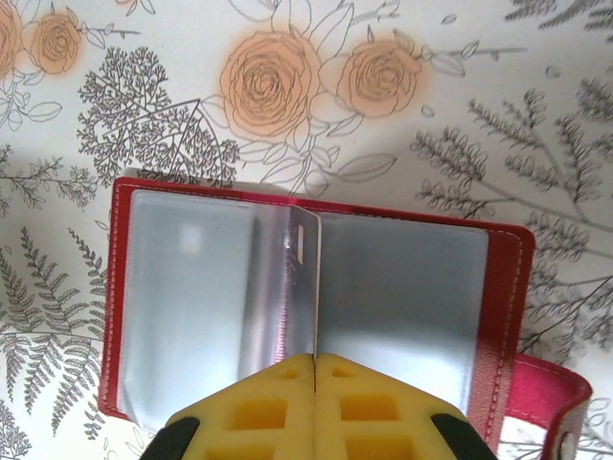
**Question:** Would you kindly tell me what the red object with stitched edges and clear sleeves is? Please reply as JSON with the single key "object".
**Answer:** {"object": "card holder"}

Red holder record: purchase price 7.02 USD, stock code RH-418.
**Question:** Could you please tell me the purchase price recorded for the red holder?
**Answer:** 7.02 USD

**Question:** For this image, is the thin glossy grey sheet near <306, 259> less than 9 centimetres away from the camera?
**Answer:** no

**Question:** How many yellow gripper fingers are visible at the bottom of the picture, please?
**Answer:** There are two yellow gripper fingers.

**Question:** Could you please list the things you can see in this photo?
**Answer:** Open card holder, floral-patterned surface, yellow gripper fingers

